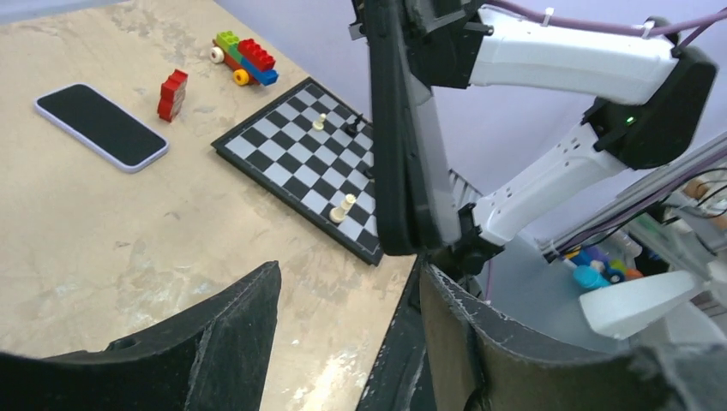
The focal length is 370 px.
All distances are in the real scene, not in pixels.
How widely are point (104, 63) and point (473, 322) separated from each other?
69.2 cm

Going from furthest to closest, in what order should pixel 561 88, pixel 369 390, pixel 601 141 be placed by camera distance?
pixel 369 390
pixel 601 141
pixel 561 88

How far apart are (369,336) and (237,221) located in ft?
0.818

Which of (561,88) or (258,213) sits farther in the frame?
(258,213)

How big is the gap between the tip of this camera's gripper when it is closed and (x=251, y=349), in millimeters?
52

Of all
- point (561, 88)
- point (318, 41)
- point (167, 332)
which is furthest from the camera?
point (318, 41)

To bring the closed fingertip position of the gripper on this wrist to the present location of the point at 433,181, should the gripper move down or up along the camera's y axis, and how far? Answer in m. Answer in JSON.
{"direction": "up", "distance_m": 0.034}

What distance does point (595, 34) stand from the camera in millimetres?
335

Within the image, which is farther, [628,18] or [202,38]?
[202,38]

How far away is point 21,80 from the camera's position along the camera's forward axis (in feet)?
1.578

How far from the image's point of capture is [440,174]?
0.147m

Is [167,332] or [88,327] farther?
[88,327]

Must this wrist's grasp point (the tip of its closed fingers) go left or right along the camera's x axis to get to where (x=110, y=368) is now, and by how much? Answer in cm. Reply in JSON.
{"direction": "left", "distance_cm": 2.7}

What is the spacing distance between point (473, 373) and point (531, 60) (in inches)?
13.26

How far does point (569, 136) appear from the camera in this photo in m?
0.462

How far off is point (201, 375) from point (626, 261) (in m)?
1.196

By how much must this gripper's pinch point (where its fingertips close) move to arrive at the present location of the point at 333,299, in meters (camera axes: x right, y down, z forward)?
(-0.044, 0.106, 0.381)

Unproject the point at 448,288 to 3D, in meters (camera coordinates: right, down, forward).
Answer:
(0.024, 0.024, 0.109)

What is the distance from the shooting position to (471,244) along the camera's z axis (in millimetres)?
553

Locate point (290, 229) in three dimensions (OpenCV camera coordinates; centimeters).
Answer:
(-12.0, 3.1, 56.0)

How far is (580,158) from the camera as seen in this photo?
0.439 metres

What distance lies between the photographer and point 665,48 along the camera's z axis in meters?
0.335

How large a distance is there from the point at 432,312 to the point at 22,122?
0.578 m

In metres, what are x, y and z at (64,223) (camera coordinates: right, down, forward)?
(-0.344, 0.017, 0.411)

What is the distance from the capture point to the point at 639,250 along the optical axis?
3.608ft

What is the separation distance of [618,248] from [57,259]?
1.197 metres

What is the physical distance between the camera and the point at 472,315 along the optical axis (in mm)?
89
